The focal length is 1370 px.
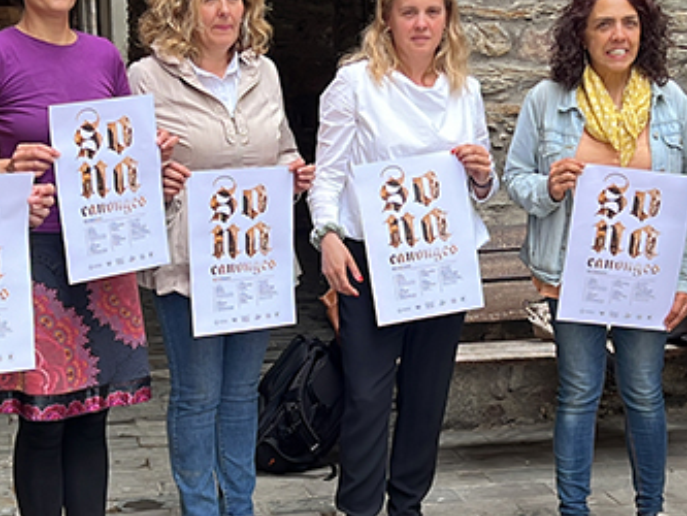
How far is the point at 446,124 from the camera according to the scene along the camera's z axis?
147 inches

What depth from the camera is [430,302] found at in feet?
12.0

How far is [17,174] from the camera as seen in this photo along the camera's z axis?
299 centimetres

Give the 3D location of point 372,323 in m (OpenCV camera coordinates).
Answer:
(0.08, 0.18, 3.72)

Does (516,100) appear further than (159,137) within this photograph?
Yes

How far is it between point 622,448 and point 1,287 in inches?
112

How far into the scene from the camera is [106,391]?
342 centimetres

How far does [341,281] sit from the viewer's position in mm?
3646

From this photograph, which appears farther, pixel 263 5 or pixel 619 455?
pixel 619 455

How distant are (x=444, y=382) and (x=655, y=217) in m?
0.74

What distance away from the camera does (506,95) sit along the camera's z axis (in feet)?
17.2

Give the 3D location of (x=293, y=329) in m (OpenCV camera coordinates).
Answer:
(-0.26, 0.38, 7.32)

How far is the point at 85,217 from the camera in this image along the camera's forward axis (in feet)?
10.9

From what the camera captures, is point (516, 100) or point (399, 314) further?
point (516, 100)

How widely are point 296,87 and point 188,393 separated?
284 inches

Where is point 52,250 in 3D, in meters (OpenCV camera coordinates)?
(-0.71, -0.02, 3.36)

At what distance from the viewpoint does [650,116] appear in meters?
3.84

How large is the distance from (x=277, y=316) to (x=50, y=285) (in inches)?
26.0

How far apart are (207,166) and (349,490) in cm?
99

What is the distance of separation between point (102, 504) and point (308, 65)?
7.32 m

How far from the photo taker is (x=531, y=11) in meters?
5.20
